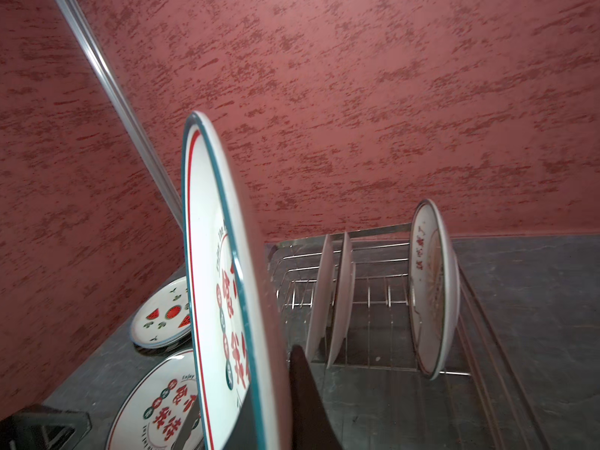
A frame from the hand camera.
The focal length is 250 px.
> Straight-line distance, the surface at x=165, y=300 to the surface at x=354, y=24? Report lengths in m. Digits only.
0.696
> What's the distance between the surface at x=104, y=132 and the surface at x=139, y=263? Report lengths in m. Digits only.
0.380
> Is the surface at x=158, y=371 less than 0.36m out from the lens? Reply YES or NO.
NO
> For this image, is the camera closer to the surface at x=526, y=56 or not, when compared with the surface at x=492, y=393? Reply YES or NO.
NO
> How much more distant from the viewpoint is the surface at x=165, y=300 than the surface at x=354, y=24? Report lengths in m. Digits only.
0.188
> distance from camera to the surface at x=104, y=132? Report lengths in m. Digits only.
0.683
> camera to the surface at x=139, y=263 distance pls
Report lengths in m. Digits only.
0.761
